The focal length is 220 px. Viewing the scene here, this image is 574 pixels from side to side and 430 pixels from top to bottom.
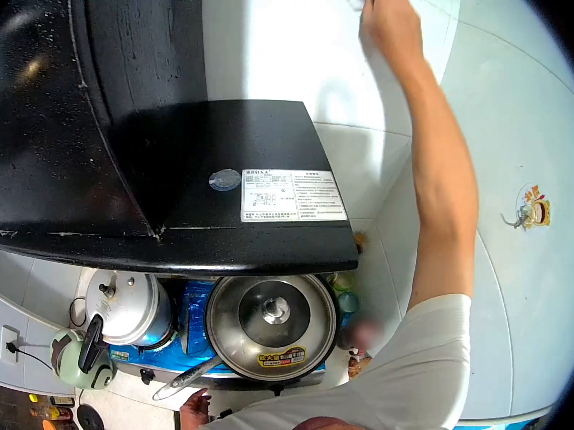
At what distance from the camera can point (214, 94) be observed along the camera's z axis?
29.6cm

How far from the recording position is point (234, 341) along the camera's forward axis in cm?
46.5

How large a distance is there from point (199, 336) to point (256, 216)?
570mm

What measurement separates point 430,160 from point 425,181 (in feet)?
0.090

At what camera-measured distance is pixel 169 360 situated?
1.583 feet

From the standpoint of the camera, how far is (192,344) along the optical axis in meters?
0.527

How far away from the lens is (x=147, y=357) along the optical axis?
0.464 meters

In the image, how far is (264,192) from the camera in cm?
19.1

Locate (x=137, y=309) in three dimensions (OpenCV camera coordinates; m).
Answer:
(-0.327, 0.210, 0.373)

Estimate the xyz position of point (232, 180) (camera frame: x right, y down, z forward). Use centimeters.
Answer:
(-5.0, -3.2, 19.5)

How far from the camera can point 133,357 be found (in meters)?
0.450

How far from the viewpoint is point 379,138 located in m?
0.414

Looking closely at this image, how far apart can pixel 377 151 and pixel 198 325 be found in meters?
0.675

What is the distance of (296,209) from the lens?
18.3 centimetres

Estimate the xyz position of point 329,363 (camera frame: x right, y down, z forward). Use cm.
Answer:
(16.3, 51.5, 63.6)
